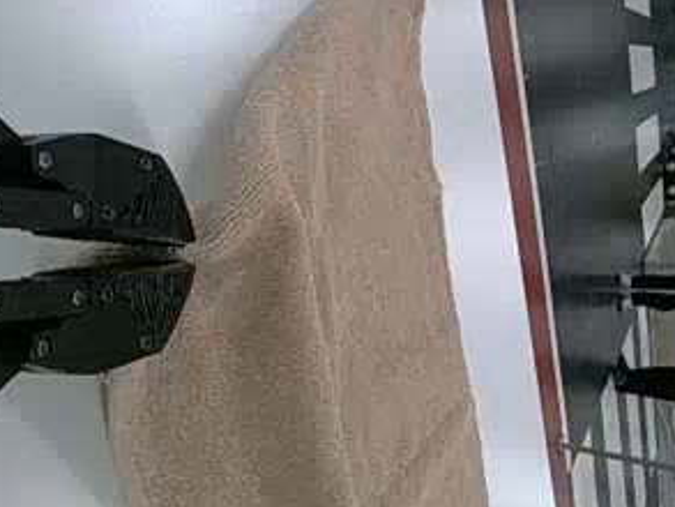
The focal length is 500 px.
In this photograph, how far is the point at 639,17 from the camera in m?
6.077

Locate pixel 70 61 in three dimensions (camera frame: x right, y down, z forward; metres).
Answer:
(-0.111, -0.080, 0.212)

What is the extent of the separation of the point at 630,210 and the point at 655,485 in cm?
341.2

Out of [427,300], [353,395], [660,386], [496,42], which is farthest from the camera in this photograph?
[660,386]

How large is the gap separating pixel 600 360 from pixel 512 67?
268.9 centimetres

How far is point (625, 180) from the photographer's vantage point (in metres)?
5.121

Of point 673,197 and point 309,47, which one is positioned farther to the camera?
point 673,197

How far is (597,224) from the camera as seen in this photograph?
4154mm

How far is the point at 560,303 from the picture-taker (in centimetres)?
330.9

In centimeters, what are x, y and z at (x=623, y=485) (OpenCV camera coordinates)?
(272.8, 221.3, 459.1)

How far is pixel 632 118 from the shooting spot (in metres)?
5.503

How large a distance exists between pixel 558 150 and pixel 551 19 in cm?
88.7

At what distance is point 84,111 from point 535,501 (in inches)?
23.91

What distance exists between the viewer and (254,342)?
0.819 ft

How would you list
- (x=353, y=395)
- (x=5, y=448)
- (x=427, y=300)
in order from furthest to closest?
(x=427, y=300) → (x=353, y=395) → (x=5, y=448)

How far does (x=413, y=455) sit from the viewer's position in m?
0.359

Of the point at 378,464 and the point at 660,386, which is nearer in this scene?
the point at 378,464

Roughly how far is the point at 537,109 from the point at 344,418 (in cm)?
316.5

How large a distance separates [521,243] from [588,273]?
1518 mm

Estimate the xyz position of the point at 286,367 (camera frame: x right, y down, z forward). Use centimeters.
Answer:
(-2.5, 5.8, 25.4)

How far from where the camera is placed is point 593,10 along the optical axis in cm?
422.6

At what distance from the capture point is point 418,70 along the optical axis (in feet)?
1.233

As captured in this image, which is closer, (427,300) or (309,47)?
(309,47)
